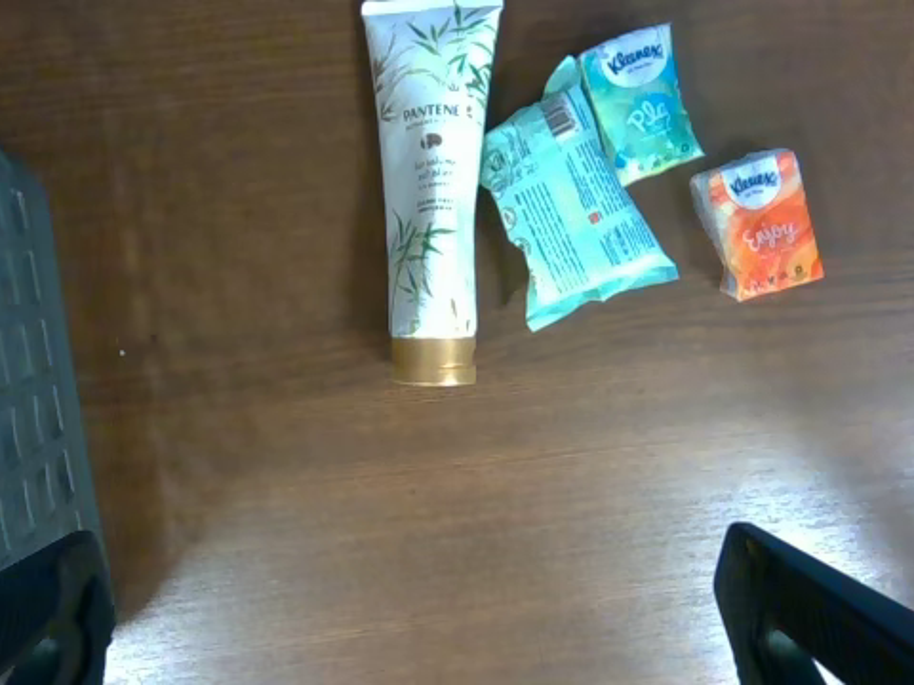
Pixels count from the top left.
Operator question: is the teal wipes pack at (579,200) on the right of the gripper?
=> Yes.
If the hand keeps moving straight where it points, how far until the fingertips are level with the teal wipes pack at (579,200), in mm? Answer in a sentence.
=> The along-axis distance from the fingertips to the teal wipes pack at (579,200) works out to 255mm.
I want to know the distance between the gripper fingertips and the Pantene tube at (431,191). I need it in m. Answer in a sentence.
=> Distance from the claw tips to the Pantene tube at (431,191) is estimated at 0.252m.
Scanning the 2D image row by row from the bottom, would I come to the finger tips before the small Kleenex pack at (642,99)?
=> Yes.
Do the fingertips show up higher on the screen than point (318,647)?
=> Yes.
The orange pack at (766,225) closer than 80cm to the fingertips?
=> Yes.
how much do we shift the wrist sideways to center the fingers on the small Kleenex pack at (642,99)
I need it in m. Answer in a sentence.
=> The lateral move that lines the hand up with the small Kleenex pack at (642,99) is 0.119m to the right.
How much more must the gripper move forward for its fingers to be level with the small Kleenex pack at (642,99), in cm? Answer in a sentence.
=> Moving straight along its axis, the tool tip reaches the level of the small Kleenex pack at (642,99) after 27.6cm.
